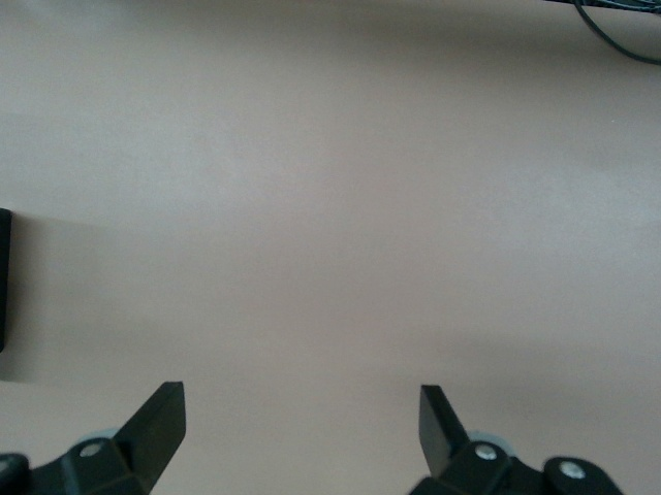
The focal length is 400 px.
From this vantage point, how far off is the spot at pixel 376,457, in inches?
23.3 inches.
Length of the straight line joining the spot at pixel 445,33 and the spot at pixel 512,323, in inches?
16.8 inches.
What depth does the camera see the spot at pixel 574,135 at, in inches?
22.1 inches.
